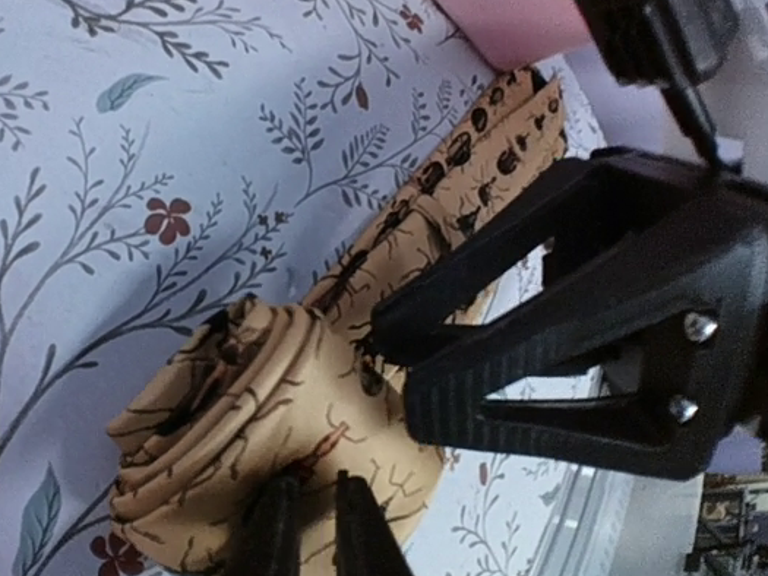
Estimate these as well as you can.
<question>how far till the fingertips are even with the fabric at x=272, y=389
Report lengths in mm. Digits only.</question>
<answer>7</answer>
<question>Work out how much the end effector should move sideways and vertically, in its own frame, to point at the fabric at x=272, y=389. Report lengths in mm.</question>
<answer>left: 8 and up: 24</answer>
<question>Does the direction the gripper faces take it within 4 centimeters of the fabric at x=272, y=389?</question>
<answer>yep</answer>
